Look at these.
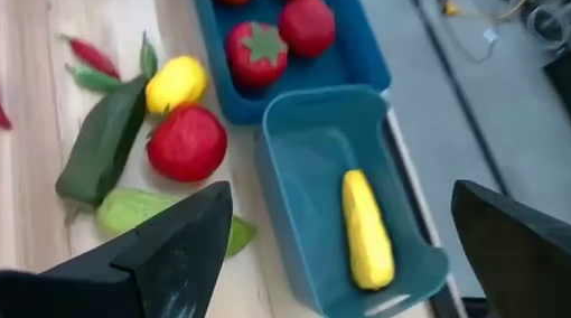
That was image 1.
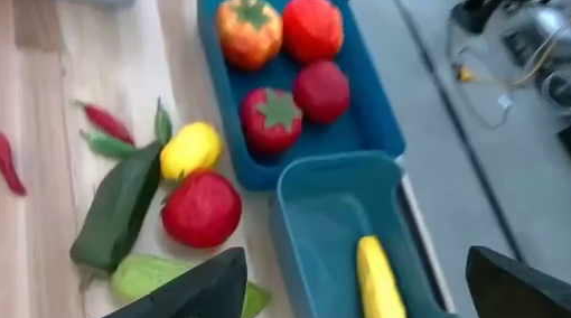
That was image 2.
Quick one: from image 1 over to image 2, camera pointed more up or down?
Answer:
up
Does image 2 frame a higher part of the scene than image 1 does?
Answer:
yes
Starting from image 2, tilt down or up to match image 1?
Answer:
down
